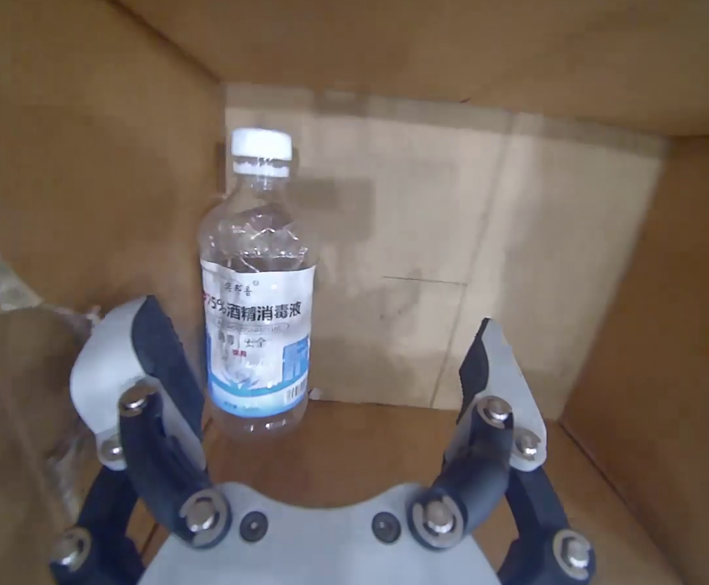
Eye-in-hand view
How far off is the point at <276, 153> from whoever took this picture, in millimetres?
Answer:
Approximately 153 millimeters.
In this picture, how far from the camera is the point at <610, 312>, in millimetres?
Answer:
Approximately 263 millimeters.
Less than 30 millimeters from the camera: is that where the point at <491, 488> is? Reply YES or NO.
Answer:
NO.
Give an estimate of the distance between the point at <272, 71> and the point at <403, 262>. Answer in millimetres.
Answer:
Approximately 151 millimeters.
